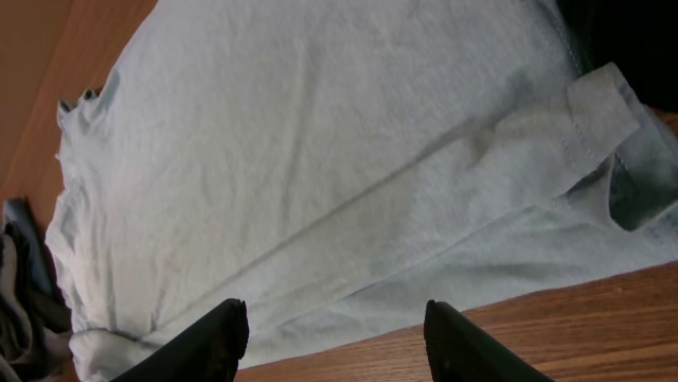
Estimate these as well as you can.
Point (543, 255) appears at a camera distance of 15.9 centimeters.
The distance between the lens and point (31, 257) is 55.8 centimeters.
From the look of it, point (300, 316) is 25.5 centimeters from the camera.
Measured from the camera, point (453, 207) is 18.2 centimeters away.
Point (327, 45) and point (266, 322) differ in depth, and the closer of them is point (327, 45).
In the real scene, point (453, 207) and point (548, 143) are separated by 6.2 centimeters, point to point.
